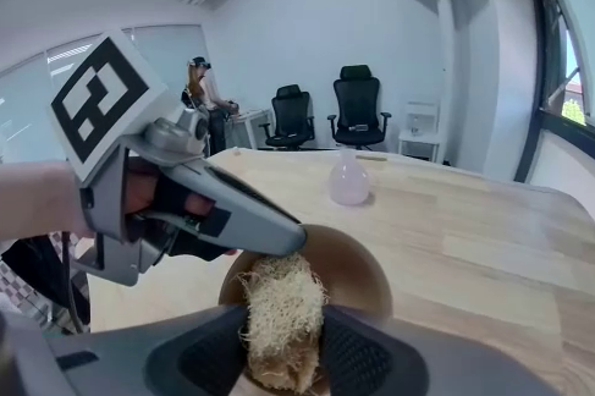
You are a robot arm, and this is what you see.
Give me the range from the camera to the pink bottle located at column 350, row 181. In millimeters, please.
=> 312mm
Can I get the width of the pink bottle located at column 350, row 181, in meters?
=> 0.07m
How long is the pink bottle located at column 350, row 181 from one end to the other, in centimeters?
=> 10cm
